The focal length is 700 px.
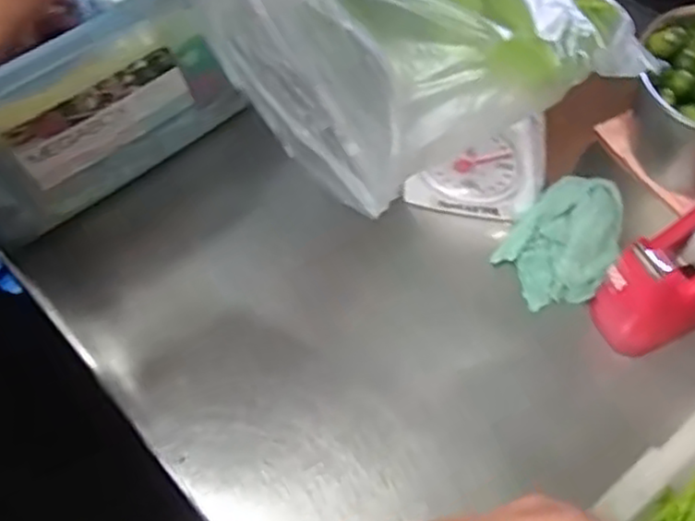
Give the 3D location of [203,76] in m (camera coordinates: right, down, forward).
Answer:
(-0.129, -0.171, 0.670)

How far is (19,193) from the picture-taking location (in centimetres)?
63.8

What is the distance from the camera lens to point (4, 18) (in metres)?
0.389

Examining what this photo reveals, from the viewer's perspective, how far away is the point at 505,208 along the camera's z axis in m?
0.617

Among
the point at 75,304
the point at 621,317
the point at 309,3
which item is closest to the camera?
the point at 309,3

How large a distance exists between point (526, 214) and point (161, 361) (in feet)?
1.155

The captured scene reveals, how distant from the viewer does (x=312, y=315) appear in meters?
0.681

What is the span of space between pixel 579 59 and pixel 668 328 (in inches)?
9.04

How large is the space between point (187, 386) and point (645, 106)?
50.7cm

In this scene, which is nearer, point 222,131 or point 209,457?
point 209,457

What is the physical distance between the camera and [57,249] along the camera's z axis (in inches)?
28.13

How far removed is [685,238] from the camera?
504 mm

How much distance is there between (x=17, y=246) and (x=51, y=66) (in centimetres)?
19.8

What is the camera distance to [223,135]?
741 mm

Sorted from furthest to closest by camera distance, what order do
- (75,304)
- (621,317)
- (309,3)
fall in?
(75,304) → (621,317) → (309,3)

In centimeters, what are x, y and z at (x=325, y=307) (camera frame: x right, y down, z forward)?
(-1.6, 4.1, 67.8)

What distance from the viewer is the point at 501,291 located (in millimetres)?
721

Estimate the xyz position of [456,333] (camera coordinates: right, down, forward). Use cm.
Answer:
(11.0, 7.1, 70.0)

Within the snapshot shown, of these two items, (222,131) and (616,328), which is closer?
(616,328)

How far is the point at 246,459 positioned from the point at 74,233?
284 mm

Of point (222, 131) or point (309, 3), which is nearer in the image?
point (309, 3)

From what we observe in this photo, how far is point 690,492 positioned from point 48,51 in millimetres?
523

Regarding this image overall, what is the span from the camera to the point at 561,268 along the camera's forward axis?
563 millimetres
